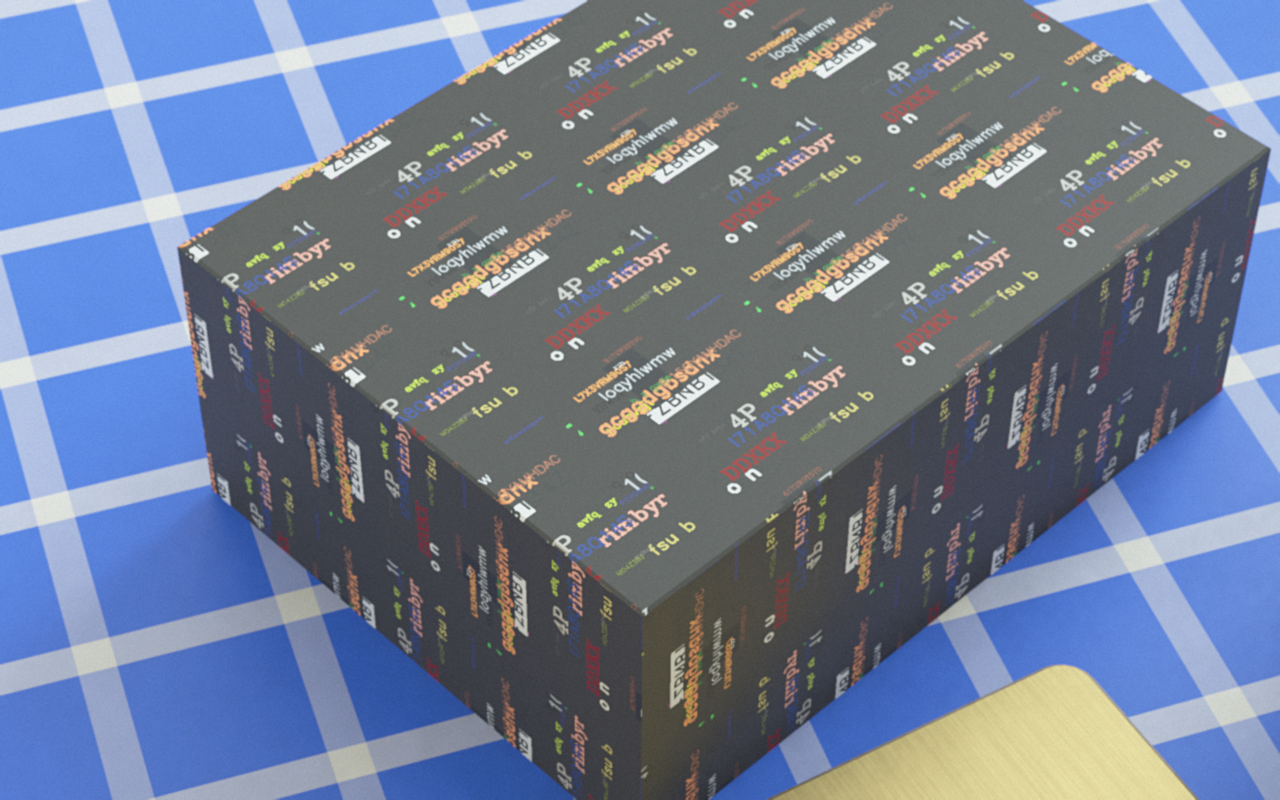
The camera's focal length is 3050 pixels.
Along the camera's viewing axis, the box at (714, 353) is 0.738 m out.
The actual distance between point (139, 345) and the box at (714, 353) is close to 0.207 m.
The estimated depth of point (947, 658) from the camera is 0.791 m.
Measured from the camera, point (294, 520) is 0.798 m away.
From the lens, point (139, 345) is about 0.869 m away.
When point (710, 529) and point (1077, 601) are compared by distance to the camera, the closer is point (710, 529).
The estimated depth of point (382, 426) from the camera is 0.730 m.
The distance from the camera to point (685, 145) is 0.790 m.
